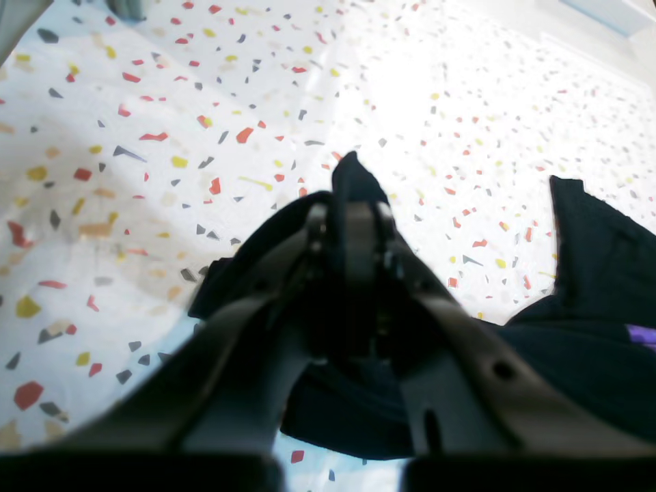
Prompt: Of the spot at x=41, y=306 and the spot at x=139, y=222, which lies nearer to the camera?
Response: spot at x=41, y=306

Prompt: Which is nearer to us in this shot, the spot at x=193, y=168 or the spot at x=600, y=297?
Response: spot at x=193, y=168

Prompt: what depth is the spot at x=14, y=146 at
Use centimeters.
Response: 26.6

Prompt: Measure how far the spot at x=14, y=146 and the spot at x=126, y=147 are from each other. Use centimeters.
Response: 6.8

